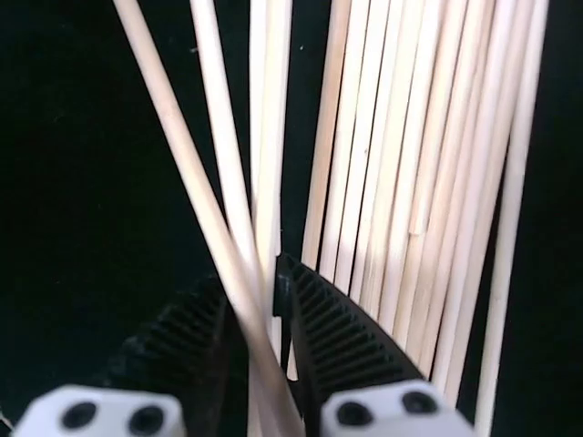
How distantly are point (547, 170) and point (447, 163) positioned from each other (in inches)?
1.46

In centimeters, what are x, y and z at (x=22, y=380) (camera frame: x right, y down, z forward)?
(-11.5, 6.7, 16.9)

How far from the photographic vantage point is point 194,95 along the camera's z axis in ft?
0.451

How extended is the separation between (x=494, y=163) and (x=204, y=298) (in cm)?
10.6

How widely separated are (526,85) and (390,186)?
0.055m

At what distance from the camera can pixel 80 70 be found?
0.440ft

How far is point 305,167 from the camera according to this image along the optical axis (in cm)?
14.4

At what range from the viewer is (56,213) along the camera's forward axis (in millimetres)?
148

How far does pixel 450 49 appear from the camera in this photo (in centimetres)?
13.2

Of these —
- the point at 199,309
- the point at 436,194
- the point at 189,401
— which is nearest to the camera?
the point at 189,401

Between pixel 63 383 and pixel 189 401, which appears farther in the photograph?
pixel 63 383

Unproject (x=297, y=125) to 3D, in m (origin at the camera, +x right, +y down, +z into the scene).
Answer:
(-0.002, -0.032, 0.140)

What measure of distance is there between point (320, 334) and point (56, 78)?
0.118 m

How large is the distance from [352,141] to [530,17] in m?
0.068

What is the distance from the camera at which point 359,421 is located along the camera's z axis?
7.7cm

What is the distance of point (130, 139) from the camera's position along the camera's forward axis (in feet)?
0.461

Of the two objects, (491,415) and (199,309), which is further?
(491,415)

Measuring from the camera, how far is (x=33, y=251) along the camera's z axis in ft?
0.498

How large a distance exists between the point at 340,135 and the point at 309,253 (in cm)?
4.4

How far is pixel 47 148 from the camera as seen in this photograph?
14.1 centimetres

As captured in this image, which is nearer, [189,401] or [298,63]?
[189,401]

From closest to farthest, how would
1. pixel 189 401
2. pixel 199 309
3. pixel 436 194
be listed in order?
pixel 189 401, pixel 199 309, pixel 436 194

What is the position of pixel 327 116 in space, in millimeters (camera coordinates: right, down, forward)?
(9, -34, 139)
